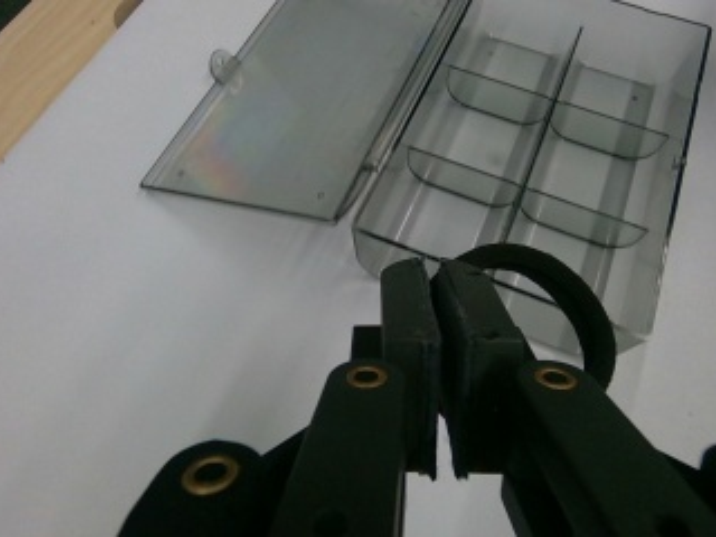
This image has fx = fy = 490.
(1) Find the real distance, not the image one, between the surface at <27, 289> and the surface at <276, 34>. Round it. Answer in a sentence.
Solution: The real-world distance between the surface at <27, 289> and the surface at <276, 34> is approximately 8 in.
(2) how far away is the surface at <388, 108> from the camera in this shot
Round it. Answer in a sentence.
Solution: The surface at <388, 108> sits 11 in from the camera.
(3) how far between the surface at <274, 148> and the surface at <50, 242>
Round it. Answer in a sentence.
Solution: In the real scene, the surface at <274, 148> and the surface at <50, 242> are separated by 5 in, point to point.
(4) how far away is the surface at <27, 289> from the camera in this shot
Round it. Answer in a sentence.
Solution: The distance from the camera to the surface at <27, 289> is 10 in.
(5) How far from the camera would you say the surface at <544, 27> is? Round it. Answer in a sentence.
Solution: By my estimate, the surface at <544, 27> is 11 in from the camera.
